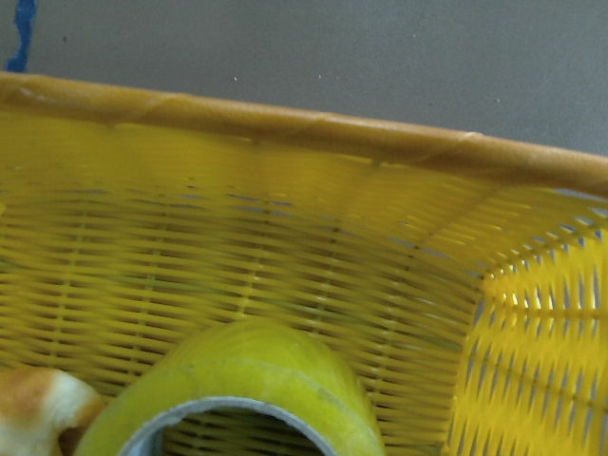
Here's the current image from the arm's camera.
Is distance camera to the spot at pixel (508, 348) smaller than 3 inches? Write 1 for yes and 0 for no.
0
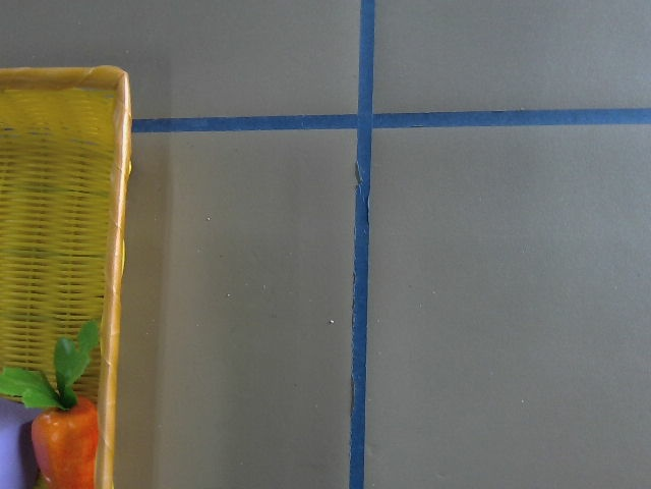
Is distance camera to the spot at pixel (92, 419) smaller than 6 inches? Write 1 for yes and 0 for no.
0
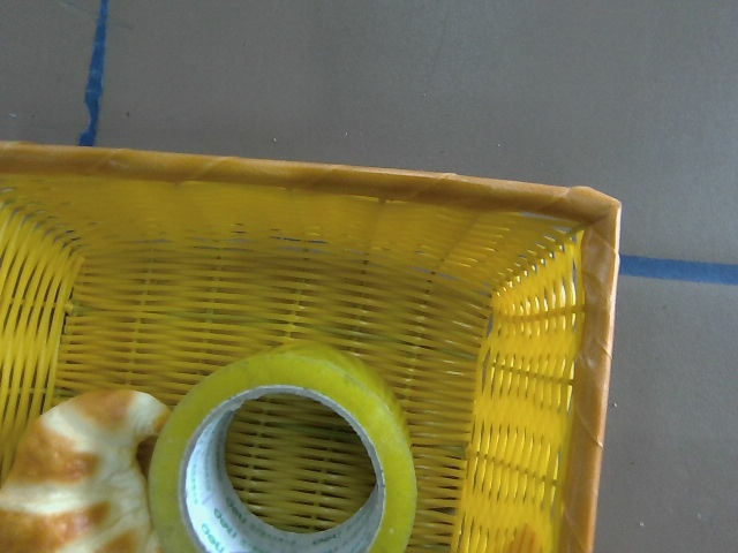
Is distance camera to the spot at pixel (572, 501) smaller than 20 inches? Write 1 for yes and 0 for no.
1
